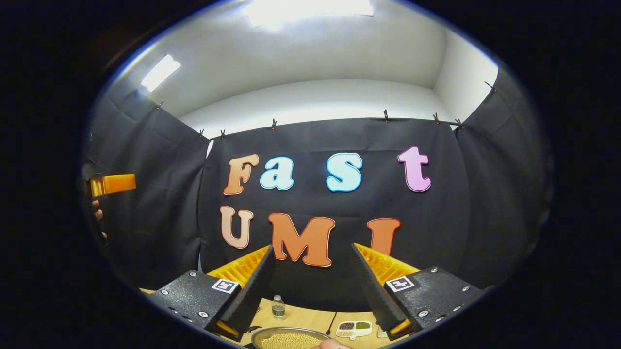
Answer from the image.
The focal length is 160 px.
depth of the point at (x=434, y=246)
The camera is 450 millimeters from the point at (x=434, y=246).
